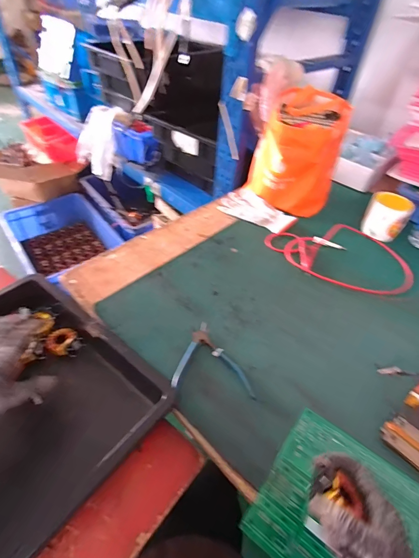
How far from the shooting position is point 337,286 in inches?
26.17

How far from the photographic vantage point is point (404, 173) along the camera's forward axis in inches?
33.58

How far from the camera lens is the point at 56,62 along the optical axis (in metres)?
1.631

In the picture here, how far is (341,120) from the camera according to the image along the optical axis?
683mm

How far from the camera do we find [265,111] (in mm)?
849

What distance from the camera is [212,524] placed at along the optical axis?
0.512 meters

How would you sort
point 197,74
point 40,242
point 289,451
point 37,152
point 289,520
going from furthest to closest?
point 37,152
point 40,242
point 197,74
point 289,451
point 289,520

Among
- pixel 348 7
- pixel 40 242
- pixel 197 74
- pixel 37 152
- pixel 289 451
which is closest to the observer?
pixel 289 451

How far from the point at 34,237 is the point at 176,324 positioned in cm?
146.4

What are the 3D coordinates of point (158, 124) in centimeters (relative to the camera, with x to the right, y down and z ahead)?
(-17.3, -52.3, 107.6)

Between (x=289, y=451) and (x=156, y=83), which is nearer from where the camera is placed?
(x=289, y=451)

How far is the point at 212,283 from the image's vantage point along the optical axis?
649 mm

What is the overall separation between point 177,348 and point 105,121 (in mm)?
1149

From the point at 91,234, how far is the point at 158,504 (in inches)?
62.97

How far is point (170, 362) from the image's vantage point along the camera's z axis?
51.2cm

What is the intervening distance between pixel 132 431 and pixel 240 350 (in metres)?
0.209

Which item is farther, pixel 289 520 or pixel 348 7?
pixel 348 7

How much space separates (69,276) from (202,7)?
0.712 meters

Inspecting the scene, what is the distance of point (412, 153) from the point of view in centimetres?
83.9

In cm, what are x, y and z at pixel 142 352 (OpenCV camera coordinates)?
(-10.9, 12.1, 52.3)

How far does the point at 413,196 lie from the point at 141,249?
0.684 metres

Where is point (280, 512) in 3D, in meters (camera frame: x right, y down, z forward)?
(0.085, 0.280, 0.381)
